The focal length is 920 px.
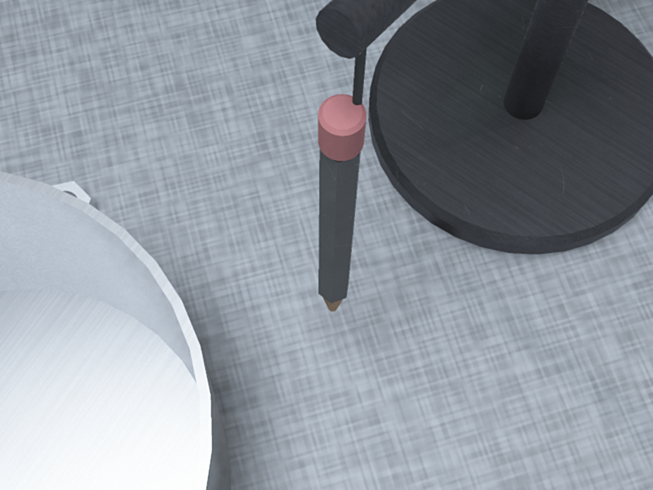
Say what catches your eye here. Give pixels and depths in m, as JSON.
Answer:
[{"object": "pencil", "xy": [338, 192], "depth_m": 0.225}]

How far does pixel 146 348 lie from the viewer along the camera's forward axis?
35.4 centimetres

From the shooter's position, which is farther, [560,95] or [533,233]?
[560,95]

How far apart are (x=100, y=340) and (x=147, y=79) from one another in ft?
0.402

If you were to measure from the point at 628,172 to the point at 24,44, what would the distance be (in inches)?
10.63

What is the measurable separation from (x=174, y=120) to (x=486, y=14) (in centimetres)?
14.6

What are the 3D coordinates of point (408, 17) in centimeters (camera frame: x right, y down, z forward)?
(3.8, -10.5, 42.3)

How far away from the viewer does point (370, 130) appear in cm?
39.2

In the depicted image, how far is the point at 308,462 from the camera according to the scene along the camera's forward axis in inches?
13.45

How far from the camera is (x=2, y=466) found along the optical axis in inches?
13.23

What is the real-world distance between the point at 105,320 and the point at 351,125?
192mm

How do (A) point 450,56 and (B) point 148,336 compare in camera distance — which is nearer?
(B) point 148,336

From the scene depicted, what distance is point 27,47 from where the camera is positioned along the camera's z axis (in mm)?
414

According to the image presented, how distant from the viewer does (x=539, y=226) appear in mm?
366

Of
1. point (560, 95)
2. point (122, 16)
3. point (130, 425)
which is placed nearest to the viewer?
point (130, 425)

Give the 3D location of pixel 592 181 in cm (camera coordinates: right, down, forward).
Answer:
(10.8, -2.6, 37.4)

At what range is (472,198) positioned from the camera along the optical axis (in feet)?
1.216

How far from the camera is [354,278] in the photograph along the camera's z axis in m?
0.371
